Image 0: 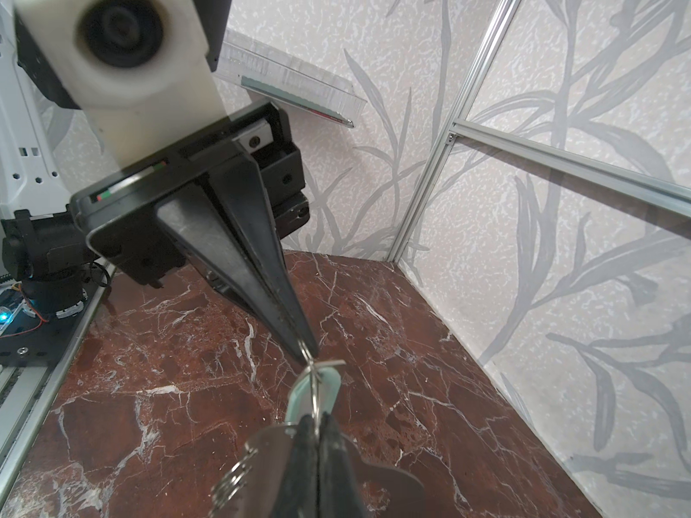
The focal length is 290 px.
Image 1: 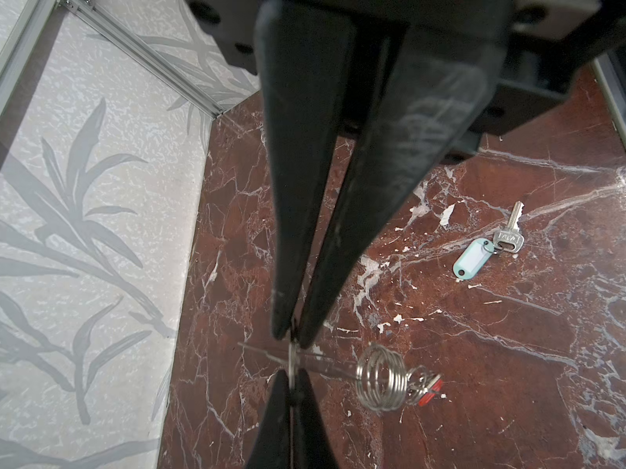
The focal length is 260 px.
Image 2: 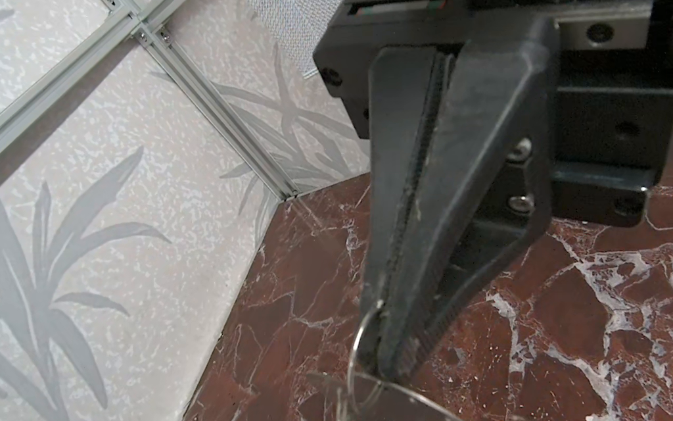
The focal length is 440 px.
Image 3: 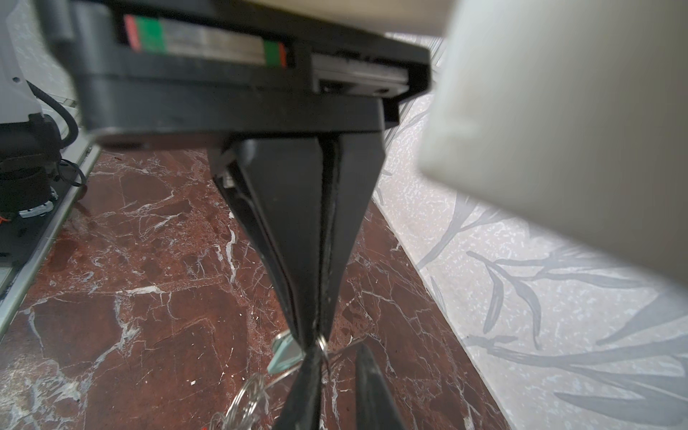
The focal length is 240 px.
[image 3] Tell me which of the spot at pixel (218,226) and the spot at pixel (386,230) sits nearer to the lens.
The spot at pixel (218,226)
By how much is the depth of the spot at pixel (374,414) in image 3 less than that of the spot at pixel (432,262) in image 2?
1.7 in
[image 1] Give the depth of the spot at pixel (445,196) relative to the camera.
13.6 in
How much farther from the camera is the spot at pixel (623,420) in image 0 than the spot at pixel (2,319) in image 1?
3.9 in
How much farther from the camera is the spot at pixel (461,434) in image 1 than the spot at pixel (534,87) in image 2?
6.7 in
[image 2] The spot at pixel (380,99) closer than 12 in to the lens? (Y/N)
Y
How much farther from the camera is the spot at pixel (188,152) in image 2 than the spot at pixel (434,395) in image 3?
13.8 in
